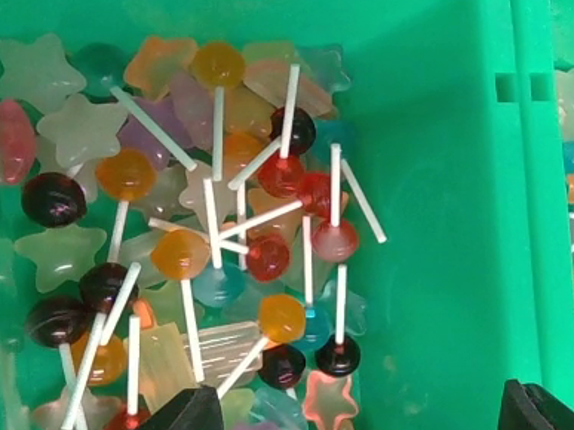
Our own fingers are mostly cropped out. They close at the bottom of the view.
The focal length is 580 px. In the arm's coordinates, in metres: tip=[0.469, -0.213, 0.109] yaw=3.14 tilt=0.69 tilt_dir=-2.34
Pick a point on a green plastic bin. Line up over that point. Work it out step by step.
Green plastic bin: at (457, 25)
Where the gripper would land: (221, 341)
Gap right in the picture ≈ 0.040 m
Gap up in the picture ≈ 0.079 m
Picture right, in the arm's axes = (cos(yaw), sin(yaw)) = (cos(3.14), sin(3.14)) = (-1.000, 0.002)
Picture up, in the arm's axes = (-sin(yaw), cos(yaw)) = (-0.002, -1.000)
Move = gap right · picture right + gap up · picture up = 0.040 · (-1.000, 0.002) + 0.079 · (-0.002, -1.000) = (-0.040, -0.079) m
New position = tip + move = (0.469, -0.213) + (-0.040, -0.079) = (0.429, -0.292) m
Distance to move = √((-0.040)² + (-0.079)²) = 0.089 m
Lined up before moving (within 0.02 m)? 0.089 ≥ 0.02, so no
